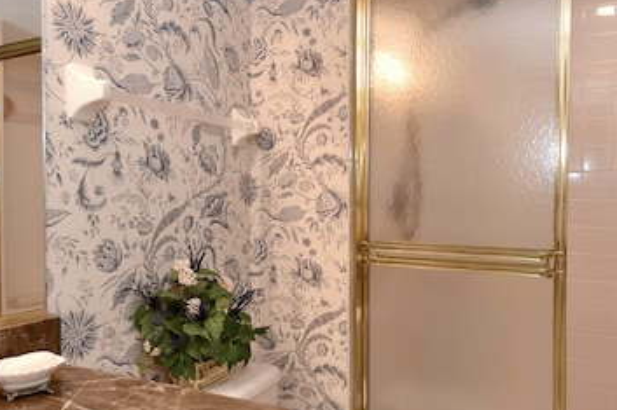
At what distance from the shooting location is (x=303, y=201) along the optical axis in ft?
6.09

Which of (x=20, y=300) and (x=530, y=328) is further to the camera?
(x=530, y=328)

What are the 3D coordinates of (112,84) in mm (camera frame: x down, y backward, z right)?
(-315, -1359, -514)

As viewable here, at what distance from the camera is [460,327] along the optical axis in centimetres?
164

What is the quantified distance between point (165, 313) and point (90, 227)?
12.2 inches

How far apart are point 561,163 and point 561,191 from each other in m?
0.08

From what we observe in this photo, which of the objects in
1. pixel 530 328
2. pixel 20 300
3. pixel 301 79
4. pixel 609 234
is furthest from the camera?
pixel 609 234

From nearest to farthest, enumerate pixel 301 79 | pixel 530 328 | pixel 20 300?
pixel 20 300 < pixel 530 328 < pixel 301 79

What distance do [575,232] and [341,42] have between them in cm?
142

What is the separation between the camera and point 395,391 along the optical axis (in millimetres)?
1738

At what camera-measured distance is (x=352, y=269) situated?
178 cm

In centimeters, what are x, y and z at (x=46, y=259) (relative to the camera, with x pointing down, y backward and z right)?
(13, -122, -62)

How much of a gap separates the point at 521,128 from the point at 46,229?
135 centimetres

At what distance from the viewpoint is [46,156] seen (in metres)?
1.22

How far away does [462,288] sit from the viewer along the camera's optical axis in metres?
1.63

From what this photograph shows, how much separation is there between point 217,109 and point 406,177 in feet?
2.24

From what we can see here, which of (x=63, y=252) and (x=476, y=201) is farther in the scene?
(x=476, y=201)

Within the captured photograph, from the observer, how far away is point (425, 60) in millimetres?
1714

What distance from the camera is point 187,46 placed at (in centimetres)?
163

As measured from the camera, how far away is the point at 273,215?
6.25ft

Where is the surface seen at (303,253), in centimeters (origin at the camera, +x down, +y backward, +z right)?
(18, -185, -2)

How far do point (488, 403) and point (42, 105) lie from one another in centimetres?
152

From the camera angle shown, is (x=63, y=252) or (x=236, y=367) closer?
(x=63, y=252)
